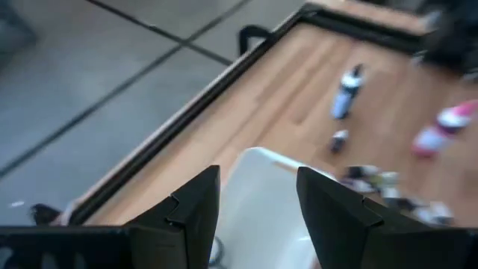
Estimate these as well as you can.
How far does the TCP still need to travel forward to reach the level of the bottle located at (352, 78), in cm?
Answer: Roughly 32cm.
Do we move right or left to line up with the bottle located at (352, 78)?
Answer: Right, as far as I can tell.
